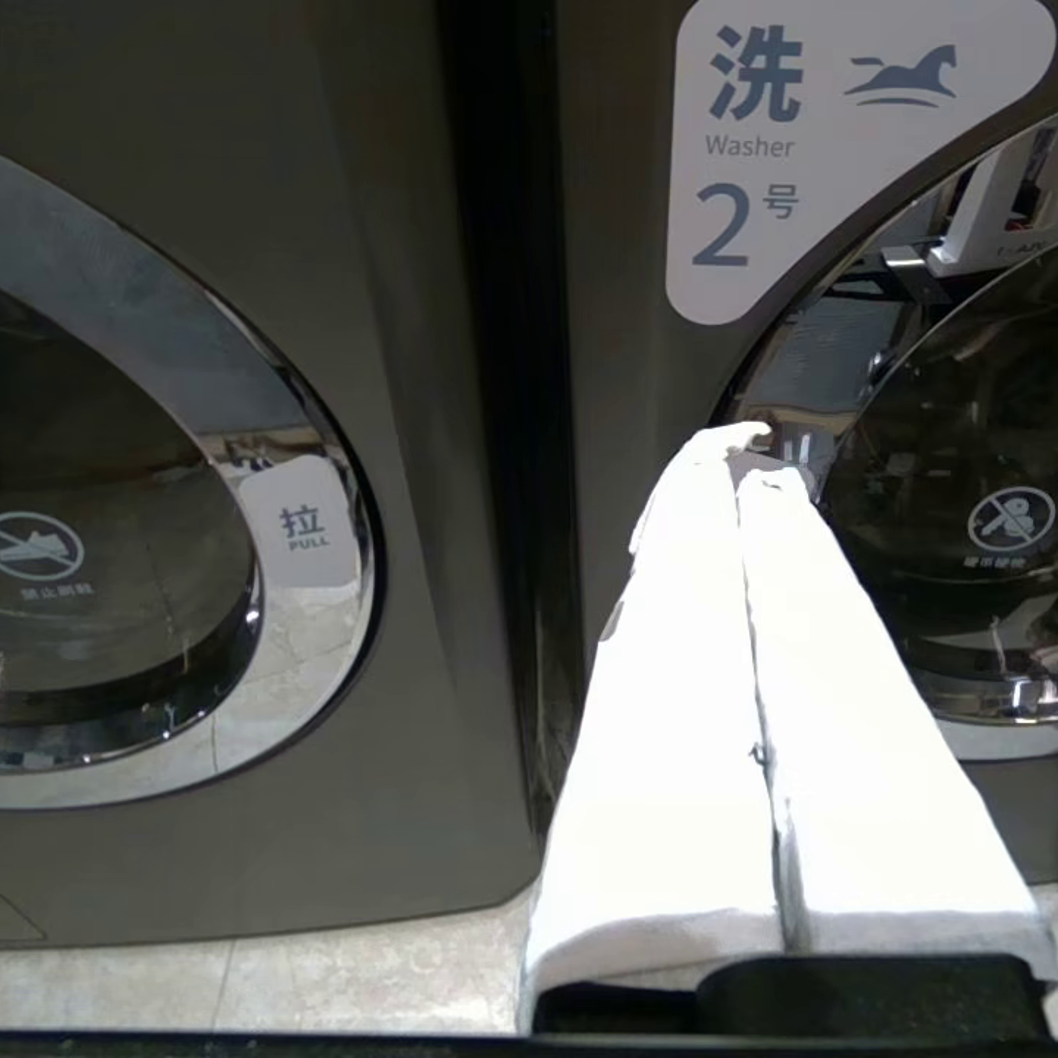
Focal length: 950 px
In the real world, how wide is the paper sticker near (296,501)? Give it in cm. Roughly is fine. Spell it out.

six centimetres

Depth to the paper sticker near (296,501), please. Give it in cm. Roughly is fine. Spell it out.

fifty-five centimetres

